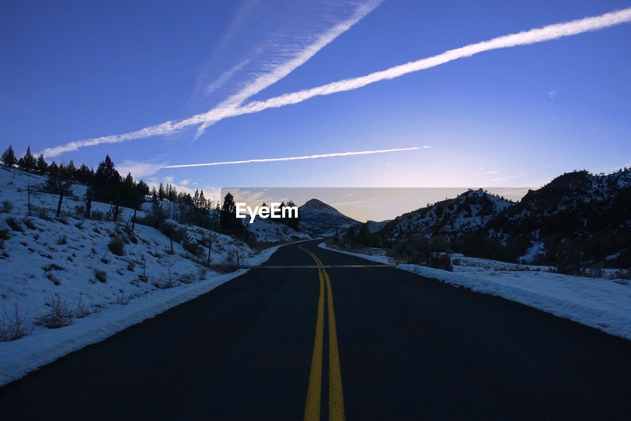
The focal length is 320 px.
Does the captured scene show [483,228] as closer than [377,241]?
Yes

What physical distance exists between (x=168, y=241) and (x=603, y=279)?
63.4 feet

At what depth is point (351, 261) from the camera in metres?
23.2

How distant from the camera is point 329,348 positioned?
4.62 metres

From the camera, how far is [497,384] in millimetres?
3414

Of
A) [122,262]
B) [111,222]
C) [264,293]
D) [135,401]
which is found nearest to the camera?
[135,401]

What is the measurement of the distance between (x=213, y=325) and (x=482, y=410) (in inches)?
186

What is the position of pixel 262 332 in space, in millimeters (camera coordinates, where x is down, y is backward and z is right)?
(2107, -5543, -917)

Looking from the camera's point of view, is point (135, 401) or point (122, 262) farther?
point (122, 262)

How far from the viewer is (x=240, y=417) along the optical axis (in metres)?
2.83

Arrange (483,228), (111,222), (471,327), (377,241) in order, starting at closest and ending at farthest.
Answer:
(471,327)
(111,222)
(483,228)
(377,241)

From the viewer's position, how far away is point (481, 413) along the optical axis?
2.82m

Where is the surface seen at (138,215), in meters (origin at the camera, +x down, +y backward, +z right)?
(0.41, -26.81, -14.80)

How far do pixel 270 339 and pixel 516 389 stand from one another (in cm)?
335

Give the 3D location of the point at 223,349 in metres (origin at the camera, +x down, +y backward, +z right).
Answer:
(2.04, -4.69, -1.35)

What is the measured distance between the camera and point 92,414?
2.99 metres

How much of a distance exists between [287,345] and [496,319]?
412 centimetres

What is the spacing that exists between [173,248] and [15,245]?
8.83 metres

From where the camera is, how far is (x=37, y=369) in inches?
161

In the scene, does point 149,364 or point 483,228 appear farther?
point 483,228

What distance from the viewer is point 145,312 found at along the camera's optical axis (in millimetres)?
7152

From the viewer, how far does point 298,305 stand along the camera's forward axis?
25.6 feet

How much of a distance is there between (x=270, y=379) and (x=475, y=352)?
2.81 meters
